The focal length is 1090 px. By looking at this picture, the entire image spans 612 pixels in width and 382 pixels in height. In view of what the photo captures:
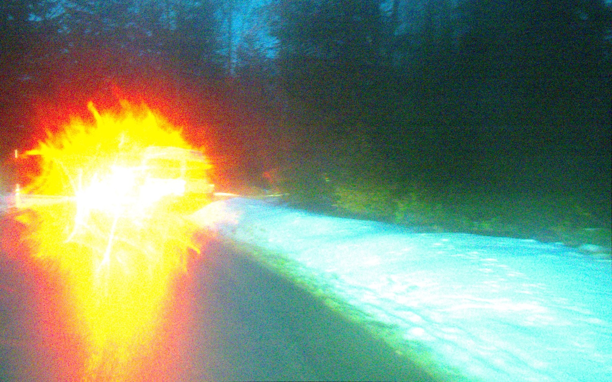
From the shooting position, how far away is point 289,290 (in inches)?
543

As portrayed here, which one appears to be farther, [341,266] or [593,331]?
[341,266]

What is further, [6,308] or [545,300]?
[6,308]

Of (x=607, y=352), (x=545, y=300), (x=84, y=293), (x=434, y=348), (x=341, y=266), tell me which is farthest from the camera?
(x=341, y=266)

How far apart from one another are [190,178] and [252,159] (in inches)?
1088

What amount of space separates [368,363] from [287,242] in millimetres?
12141

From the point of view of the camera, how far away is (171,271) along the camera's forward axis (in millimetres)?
16464

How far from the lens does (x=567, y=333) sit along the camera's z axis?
975cm

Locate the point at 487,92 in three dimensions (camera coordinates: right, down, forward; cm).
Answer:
(343, -176, 2048)

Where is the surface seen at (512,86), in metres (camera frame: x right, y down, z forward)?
(4.07, -1.96, 21.33)

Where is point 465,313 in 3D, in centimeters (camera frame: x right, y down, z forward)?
(163, 126, 1099)

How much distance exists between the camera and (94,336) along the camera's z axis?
397 inches

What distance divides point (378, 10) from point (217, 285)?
66.8 feet

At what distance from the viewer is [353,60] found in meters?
33.1

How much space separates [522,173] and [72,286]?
9084 millimetres

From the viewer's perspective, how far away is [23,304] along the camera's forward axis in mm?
12302

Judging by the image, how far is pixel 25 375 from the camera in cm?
813

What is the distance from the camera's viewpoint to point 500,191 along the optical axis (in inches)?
780

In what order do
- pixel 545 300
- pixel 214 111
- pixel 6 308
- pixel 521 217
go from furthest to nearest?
pixel 214 111 > pixel 521 217 > pixel 6 308 > pixel 545 300

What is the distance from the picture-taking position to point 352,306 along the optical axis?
39.7 ft

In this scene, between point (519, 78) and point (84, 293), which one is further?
point (519, 78)

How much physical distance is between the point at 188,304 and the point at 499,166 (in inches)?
351

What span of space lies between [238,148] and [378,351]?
64.9m
